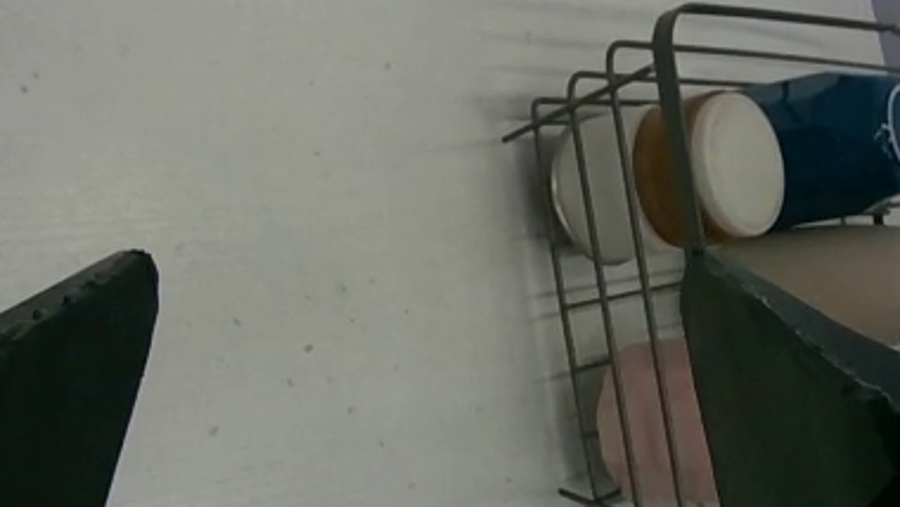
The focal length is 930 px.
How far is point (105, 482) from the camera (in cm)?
13.3
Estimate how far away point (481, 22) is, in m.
0.476
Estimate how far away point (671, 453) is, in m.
0.396
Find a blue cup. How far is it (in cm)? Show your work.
Pixel: (853, 131)
Endpoints: (829, 74), (859, 210)
Apparent size = sqrt((859 - 829)^2 + (210 - 74)^2) = 139 px
Real size: about 7.2 cm
Depth = focal length * real size / apparent size = 930 * 7.2 / 139 = 48.2 cm
